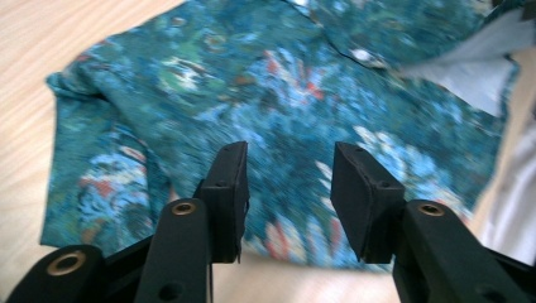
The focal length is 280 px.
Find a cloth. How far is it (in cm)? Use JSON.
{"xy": [229, 72], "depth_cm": 22.6}
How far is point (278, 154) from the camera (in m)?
0.20
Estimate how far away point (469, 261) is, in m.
0.05
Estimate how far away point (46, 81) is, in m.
0.21
